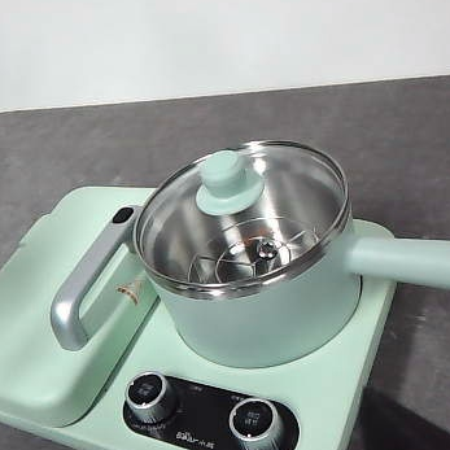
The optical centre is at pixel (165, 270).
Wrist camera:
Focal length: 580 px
Express the lid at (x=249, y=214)'s location in a fingertip-centered frame whose axes match the camera (x right, y down, z forward). Units: inches.

(2.3, -2.7, 11.5)

